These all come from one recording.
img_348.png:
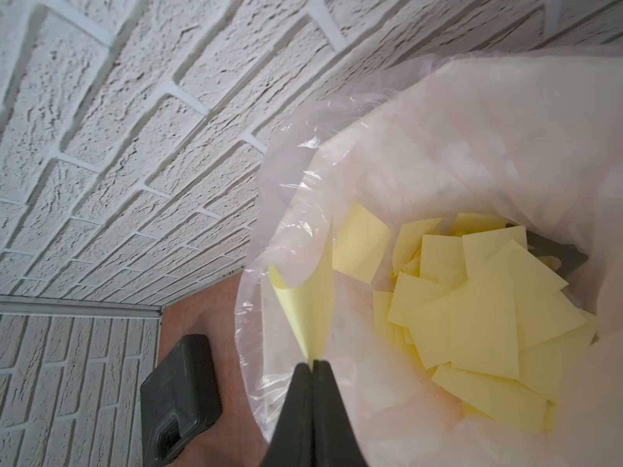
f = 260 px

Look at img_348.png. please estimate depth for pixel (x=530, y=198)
195 mm.
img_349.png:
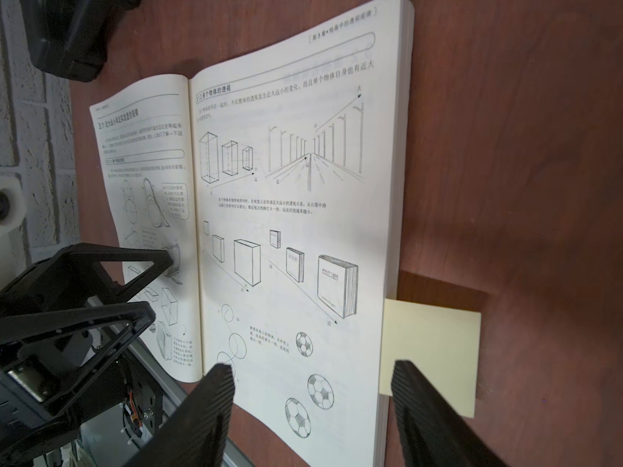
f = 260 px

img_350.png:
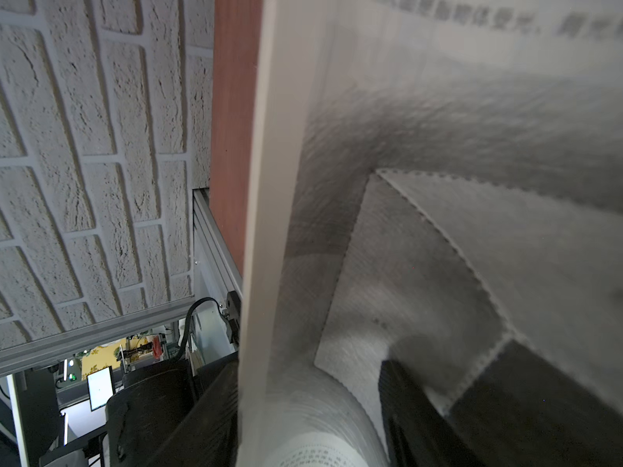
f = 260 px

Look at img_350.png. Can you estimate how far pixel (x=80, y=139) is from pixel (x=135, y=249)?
203 mm.
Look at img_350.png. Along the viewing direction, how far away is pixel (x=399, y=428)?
76 mm.
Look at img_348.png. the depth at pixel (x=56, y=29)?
200 mm.
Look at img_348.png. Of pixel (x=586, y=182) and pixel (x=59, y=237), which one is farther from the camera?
Pixel (x=59, y=237).
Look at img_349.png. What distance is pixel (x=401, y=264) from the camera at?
151 mm.
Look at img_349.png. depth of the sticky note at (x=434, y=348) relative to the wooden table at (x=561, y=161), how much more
27 mm.
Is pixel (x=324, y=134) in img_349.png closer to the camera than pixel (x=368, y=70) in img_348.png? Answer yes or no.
Yes.
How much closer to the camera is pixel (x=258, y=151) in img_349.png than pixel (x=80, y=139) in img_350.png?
162 mm.
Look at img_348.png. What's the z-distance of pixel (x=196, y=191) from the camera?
391 mm.
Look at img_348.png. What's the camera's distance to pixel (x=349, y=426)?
67 mm.
